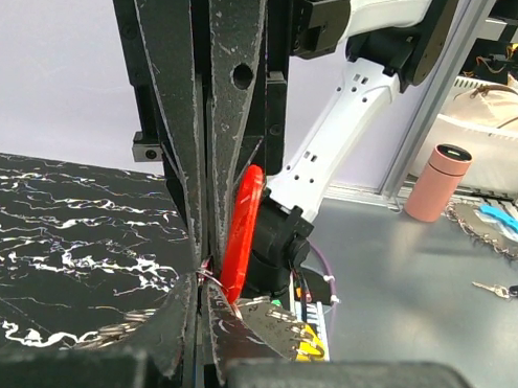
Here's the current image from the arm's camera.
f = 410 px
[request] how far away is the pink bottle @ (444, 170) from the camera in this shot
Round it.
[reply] 27 in
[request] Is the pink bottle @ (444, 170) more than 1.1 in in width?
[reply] yes
